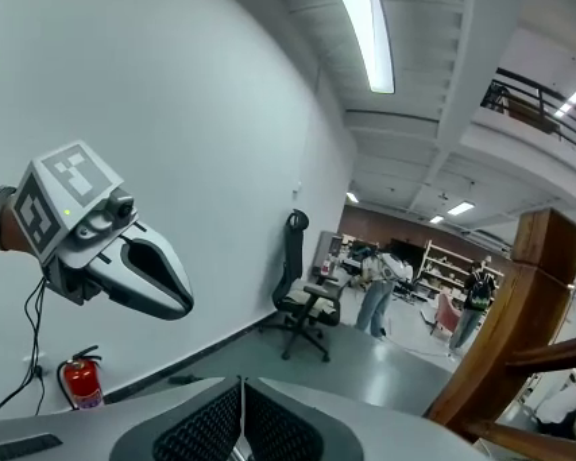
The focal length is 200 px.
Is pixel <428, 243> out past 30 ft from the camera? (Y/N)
N

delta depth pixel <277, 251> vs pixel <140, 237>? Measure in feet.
5.1

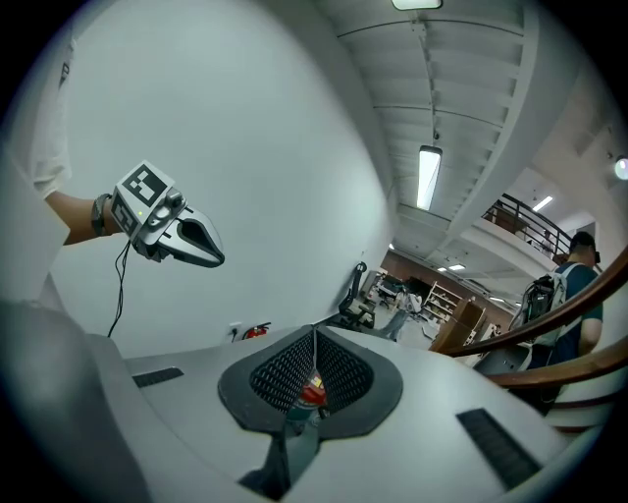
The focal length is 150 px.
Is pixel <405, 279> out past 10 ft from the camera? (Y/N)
Y

